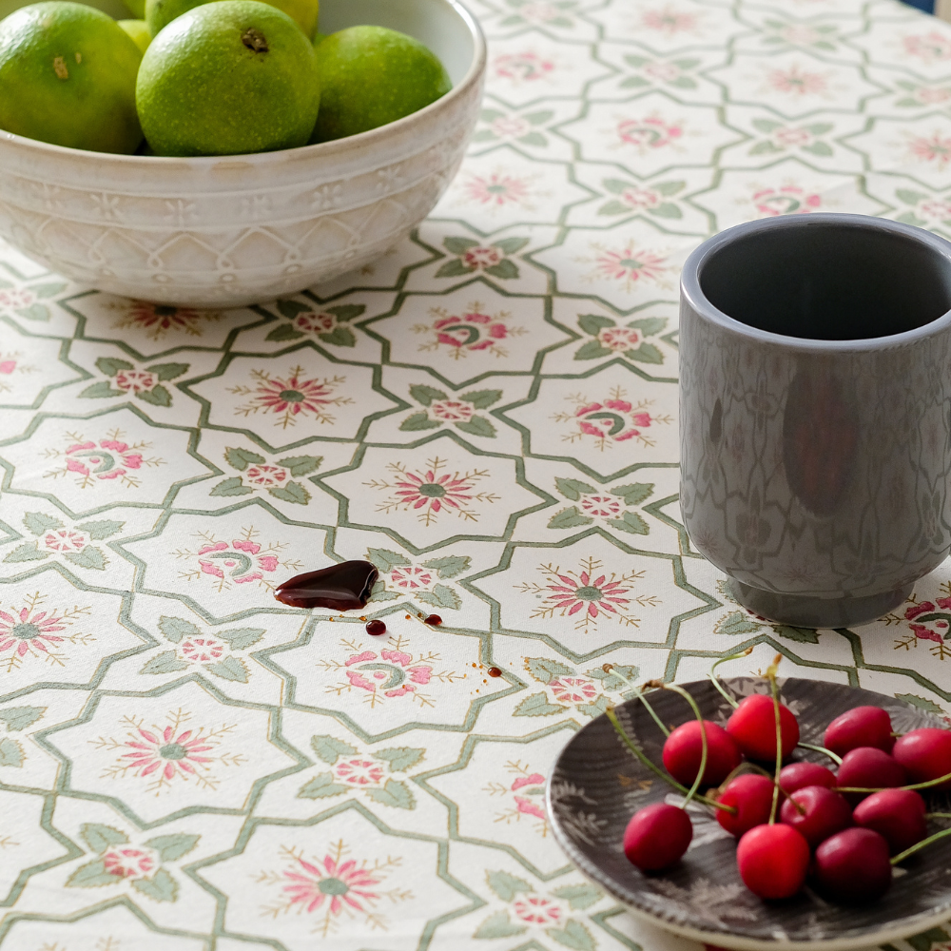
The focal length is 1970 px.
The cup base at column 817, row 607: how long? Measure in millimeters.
~51 mm
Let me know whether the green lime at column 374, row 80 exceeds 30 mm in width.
Yes
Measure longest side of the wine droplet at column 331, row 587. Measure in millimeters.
~33 mm
